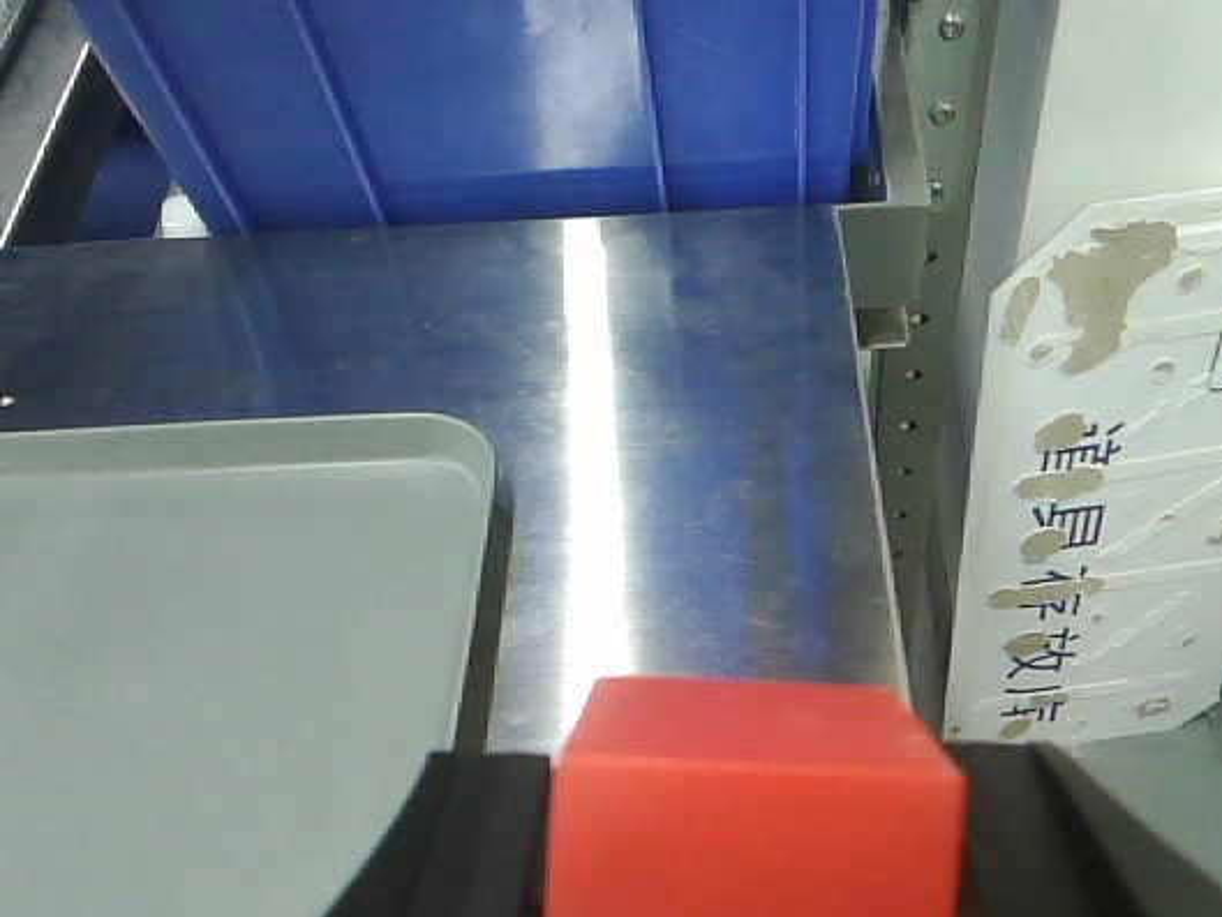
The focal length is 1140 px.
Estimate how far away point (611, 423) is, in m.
0.439
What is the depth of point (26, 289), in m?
0.513
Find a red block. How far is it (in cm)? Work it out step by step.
Location: (754, 881)
Endpoints: (543, 889), (960, 907)
Span in the image = sqrt((960 - 543)^2 + (907 - 889)^2) = 417 px
Physical span ≈ 3.2 cm
Distance from the camera = focal length * physical span / span in the image = 1140 * 3.2 / 417 = 8.7 cm
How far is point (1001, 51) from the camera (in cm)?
75.8
